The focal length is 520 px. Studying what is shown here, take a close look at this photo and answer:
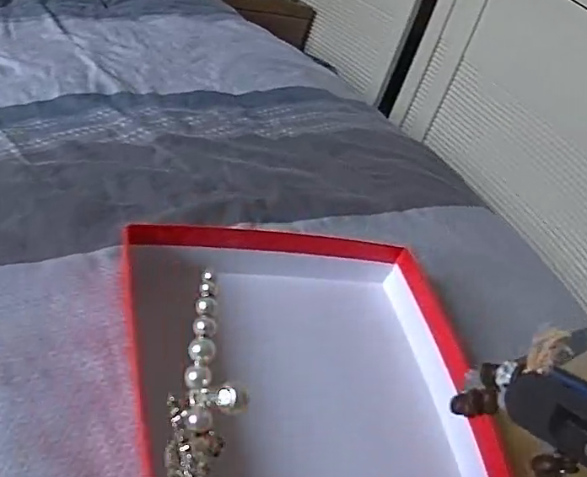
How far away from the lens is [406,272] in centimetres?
38.2

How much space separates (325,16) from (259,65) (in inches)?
43.19

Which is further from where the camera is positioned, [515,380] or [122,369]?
[122,369]

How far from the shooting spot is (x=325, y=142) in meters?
0.580

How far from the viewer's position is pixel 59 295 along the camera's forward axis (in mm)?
289

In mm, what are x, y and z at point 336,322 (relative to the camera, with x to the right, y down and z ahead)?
(29, 56, 351)

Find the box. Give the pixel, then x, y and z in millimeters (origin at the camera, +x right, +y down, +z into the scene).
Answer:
[446,332], at (106, 59, 340)

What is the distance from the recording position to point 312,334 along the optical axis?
334mm

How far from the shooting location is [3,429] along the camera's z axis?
21.3 centimetres

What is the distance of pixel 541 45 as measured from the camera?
1.097 meters

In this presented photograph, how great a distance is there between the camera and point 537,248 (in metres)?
1.185

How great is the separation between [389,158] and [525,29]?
837 millimetres

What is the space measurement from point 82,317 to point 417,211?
0.349 m

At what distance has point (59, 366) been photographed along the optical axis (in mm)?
253

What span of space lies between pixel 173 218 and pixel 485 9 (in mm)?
1193

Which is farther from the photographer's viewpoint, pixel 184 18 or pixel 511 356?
pixel 184 18

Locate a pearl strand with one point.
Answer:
(207, 349)

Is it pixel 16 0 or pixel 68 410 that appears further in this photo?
pixel 16 0

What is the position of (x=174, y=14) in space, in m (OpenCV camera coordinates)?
(-0.188, -0.408, 0.850)
